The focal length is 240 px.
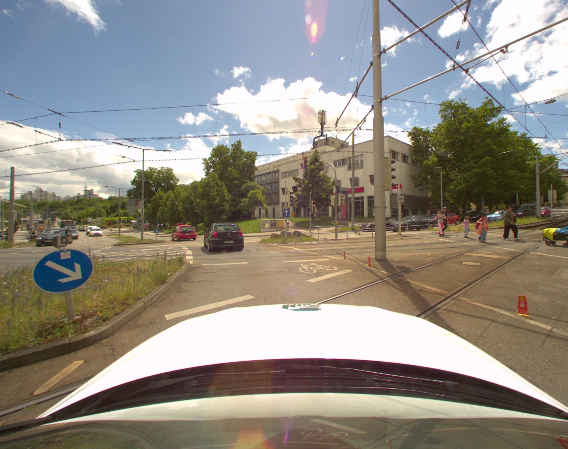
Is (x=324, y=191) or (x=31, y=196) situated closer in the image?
(x=324, y=191)

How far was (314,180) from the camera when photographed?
3281 cm

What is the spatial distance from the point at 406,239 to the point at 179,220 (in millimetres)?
46086

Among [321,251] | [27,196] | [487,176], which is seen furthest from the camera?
[27,196]

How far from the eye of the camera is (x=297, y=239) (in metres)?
16.9

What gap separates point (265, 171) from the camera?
2866 inches

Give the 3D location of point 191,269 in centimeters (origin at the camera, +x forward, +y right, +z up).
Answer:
(818, -304, -145)

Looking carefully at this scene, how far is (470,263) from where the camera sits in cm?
687

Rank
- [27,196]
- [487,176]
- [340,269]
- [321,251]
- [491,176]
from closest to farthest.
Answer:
[340,269] < [321,251] < [487,176] < [491,176] < [27,196]

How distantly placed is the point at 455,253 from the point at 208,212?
32.6 meters

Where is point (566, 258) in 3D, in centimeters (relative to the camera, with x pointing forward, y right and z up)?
(684, 854, -103)

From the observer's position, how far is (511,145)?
31606 mm

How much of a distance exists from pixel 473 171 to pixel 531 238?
23304 mm

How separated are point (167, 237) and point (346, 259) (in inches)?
1593

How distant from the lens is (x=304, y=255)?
9937 mm

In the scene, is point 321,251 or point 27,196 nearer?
point 321,251

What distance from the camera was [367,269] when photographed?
6729 millimetres

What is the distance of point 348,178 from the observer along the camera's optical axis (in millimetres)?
39954

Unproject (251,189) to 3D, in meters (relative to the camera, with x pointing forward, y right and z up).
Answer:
(52.52, -7.05, 7.59)

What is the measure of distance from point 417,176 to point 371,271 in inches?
1584

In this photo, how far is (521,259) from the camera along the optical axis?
23.5ft

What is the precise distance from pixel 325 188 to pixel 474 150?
22001 mm

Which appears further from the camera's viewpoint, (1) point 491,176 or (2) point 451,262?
(1) point 491,176
